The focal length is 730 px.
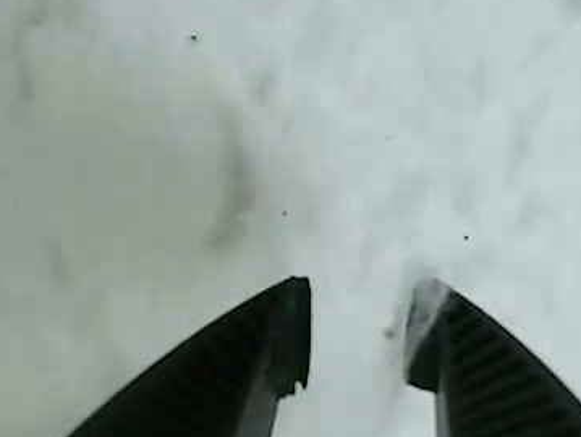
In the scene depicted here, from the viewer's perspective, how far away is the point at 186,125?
0.180m

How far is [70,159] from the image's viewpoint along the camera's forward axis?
7.15 inches

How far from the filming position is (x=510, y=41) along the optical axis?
0.177 metres

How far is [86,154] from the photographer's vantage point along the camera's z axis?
18.1 centimetres

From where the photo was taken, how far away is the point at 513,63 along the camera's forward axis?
17.6 centimetres

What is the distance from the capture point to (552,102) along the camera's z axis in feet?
0.576

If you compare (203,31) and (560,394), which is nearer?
(560,394)

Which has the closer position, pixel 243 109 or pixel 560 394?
pixel 560 394

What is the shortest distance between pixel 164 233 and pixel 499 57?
92 millimetres

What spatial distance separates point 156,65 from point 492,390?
4.57 inches

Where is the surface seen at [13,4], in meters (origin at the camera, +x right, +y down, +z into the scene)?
(-0.067, -0.053, 0.184)

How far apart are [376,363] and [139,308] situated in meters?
0.058

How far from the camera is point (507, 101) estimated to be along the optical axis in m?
0.176

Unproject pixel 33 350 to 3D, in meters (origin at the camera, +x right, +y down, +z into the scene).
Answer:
(-0.061, 0.031, 0.180)

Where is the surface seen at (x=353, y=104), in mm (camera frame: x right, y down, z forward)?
(15, -28, 178)

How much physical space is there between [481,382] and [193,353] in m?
0.045

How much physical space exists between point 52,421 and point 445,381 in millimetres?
108

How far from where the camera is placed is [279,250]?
7.00 inches

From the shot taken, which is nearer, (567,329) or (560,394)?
(560,394)

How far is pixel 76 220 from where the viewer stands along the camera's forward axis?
7.12 inches

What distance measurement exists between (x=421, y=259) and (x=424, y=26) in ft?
0.188
